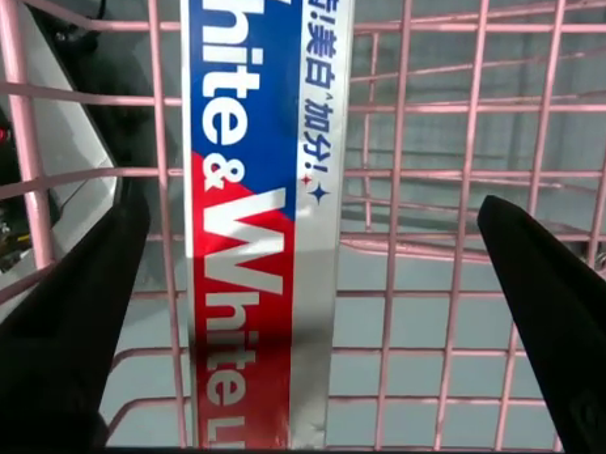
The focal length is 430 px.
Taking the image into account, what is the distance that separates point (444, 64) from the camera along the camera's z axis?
695 mm

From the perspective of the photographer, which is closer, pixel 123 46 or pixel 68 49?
pixel 68 49

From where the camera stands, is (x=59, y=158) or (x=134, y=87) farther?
(x=134, y=87)

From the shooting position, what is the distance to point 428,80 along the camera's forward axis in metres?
0.703

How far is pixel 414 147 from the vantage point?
73.9cm

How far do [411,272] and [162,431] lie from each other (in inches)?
22.62

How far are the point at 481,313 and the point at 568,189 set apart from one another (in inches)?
9.98

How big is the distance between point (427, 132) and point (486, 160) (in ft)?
0.357

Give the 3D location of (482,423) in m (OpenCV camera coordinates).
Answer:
(0.331, 0.368, 0.832)

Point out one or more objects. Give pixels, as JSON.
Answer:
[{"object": "toothpaste box", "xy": [254, 253]}]

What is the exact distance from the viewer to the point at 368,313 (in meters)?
0.799

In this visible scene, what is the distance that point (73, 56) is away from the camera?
0.561m

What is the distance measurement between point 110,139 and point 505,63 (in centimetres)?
60.7

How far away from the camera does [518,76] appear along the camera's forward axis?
69.5 cm

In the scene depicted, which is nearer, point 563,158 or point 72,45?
point 72,45

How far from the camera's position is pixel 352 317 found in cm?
80.2

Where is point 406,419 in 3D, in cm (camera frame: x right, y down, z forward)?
(19.3, 36.8, 84.0)

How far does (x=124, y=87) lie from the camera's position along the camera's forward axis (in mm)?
705
